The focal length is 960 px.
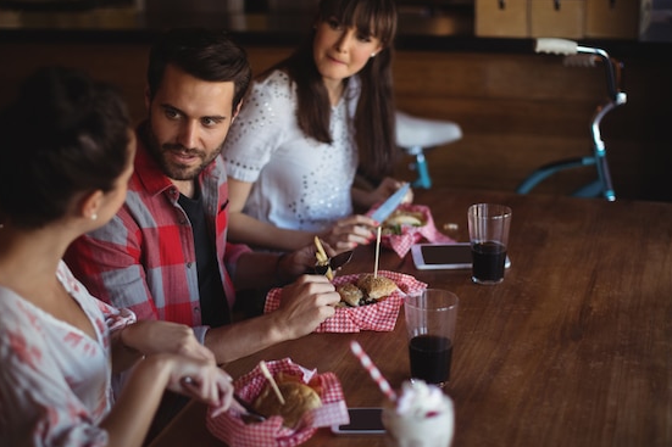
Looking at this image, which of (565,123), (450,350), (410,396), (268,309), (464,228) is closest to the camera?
(410,396)

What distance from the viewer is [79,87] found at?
1.34 m

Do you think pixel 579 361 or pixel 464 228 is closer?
pixel 579 361

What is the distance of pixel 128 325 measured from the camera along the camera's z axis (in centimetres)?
165

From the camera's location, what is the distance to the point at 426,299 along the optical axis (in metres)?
1.63

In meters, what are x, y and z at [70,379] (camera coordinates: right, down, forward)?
(-0.40, 0.24, 1.45)

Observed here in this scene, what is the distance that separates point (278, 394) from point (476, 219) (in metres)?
0.78

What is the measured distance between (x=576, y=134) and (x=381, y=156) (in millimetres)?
1326

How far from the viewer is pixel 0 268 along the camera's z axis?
1.36 m

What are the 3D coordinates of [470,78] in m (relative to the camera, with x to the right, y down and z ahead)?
(0.55, -0.59, 3.95)

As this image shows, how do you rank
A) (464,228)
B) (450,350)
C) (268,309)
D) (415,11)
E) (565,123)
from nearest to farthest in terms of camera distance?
1. (450,350)
2. (268,309)
3. (464,228)
4. (565,123)
5. (415,11)

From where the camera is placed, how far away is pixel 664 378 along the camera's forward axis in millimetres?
1650

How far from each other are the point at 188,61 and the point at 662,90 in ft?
7.62

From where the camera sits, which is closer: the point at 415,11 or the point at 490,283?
the point at 490,283

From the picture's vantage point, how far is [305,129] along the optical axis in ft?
8.73

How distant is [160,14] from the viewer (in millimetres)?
5607

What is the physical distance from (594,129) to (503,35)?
29.2 inches

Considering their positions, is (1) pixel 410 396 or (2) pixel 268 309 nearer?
(1) pixel 410 396

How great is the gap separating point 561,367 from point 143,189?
0.92 meters

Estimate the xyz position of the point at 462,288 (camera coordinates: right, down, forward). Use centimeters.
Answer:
(27, 14, 207)

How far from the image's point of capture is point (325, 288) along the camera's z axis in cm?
181

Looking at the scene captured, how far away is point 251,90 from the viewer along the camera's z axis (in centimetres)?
261

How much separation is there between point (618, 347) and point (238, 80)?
37.3 inches
